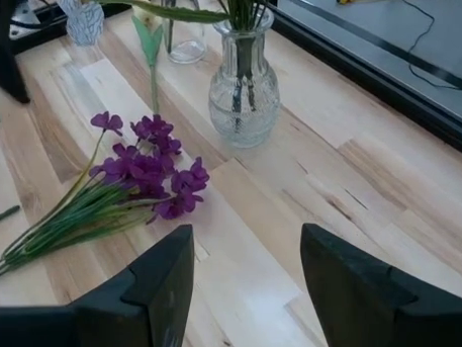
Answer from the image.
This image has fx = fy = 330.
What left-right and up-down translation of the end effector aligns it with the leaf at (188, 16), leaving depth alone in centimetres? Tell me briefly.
3.3cm left and 8.6cm up.
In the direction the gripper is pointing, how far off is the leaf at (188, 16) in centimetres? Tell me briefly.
Still 17.2cm.
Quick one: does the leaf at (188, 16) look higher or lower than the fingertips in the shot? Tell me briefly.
In the shot, the leaf at (188, 16) appears higher than the fingertips.
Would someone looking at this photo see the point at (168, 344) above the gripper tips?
No.
